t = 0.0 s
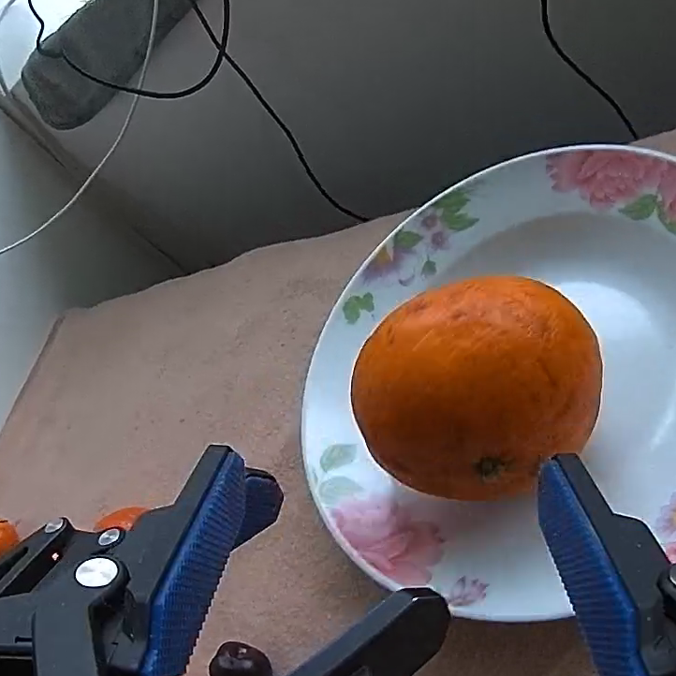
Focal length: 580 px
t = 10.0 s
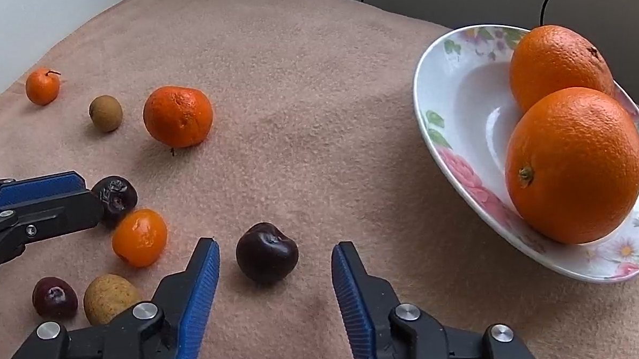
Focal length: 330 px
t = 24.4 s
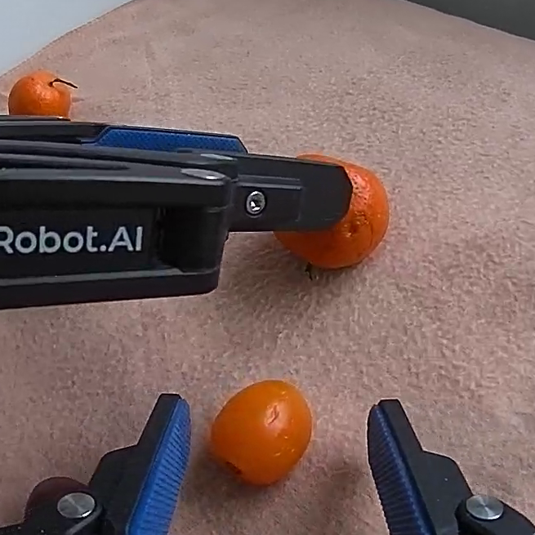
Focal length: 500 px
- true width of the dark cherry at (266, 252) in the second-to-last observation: 25mm.
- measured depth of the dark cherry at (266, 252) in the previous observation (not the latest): 127mm.
